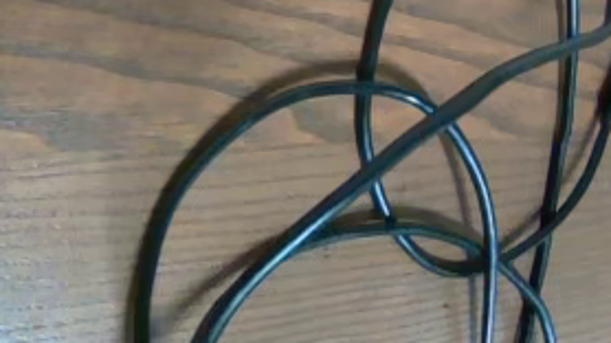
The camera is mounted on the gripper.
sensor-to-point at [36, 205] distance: 17.9 cm.
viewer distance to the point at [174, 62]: 19.9 cm.
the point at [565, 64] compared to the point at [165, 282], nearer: The point at [165, 282].
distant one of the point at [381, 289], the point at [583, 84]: The point at [583, 84].
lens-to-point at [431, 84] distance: 26.3 cm.
